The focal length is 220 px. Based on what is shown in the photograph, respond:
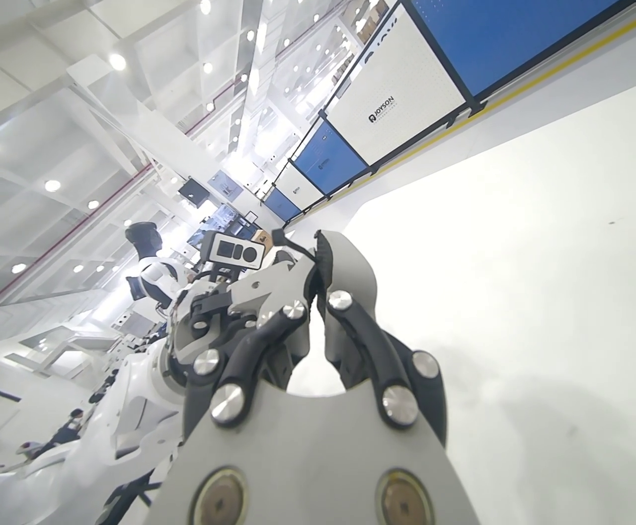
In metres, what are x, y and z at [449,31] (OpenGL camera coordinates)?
(0.975, 1.791, -1.843)

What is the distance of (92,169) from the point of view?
4.032m

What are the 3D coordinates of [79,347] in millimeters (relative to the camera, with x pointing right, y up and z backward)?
(-4206, -1683, -3660)

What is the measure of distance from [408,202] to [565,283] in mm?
350

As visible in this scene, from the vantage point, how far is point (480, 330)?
0.225 m

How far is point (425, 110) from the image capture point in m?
2.369

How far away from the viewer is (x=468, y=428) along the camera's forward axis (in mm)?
186

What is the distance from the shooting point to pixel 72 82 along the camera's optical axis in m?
2.749

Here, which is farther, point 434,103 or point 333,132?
point 333,132

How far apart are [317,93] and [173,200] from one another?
439.5cm

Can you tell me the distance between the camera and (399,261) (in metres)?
0.401

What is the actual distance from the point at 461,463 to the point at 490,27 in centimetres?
268.3

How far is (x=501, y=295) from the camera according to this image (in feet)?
0.758

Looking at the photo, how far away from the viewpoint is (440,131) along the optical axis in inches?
97.31

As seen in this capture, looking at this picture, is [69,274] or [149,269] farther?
[69,274]

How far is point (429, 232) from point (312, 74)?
6.783 metres

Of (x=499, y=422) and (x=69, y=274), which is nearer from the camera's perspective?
(x=499, y=422)

